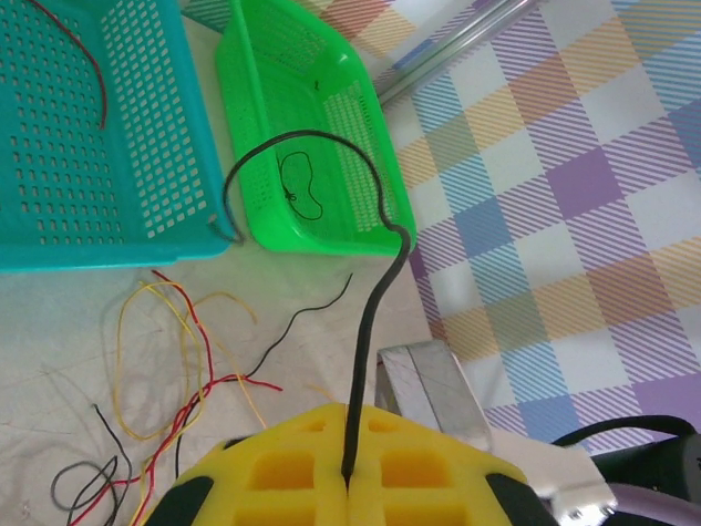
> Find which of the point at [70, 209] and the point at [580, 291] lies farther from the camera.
The point at [580, 291].
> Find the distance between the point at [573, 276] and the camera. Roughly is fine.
Around 69 centimeters.
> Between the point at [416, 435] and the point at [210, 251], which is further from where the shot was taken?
The point at [210, 251].
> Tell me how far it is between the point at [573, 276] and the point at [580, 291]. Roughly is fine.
Around 3 centimeters.
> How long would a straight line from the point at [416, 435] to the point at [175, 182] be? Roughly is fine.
Around 37 centimeters.
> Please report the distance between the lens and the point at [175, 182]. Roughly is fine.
Around 39 centimeters.
